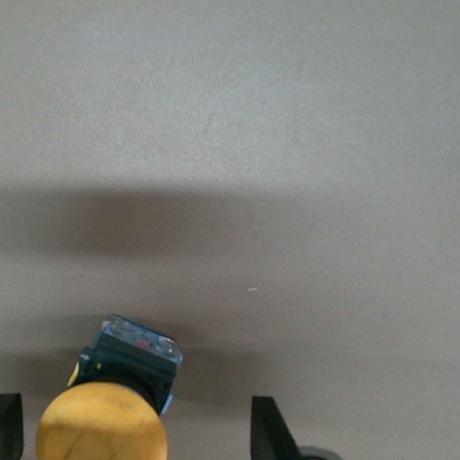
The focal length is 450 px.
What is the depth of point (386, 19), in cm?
18.6
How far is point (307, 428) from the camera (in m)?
0.21
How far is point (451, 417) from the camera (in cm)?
21.3
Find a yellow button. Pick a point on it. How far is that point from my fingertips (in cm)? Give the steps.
Where the fingertips would meet: pixel (140, 412), depth ≈ 16.4 cm
Yellow button: pixel (101, 441), depth ≈ 12.8 cm
Forward = object depth - fingertip depth = 12.8 - 16.4 = -3.6 cm
Right of the fingertips ≈ -0.9 cm
Down from the fingertips ≈ -0.4 cm
Distance = √(forward² + right² + down²) = √((-3.6)² + (-0.9)² + (-0.4)²) = 3.7 cm
